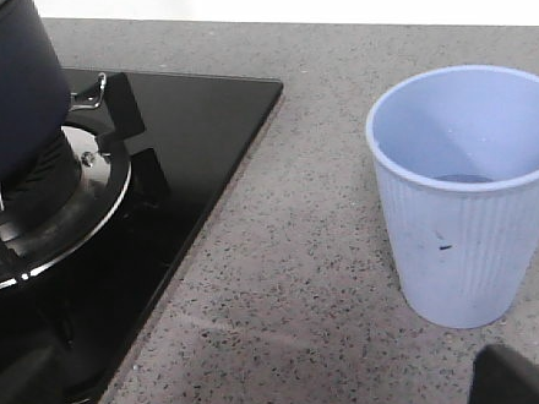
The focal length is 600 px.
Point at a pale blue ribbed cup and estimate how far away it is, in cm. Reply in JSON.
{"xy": [473, 142], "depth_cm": 28.8}
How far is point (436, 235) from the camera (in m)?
0.25
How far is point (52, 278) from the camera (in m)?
0.37
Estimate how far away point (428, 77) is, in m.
0.27
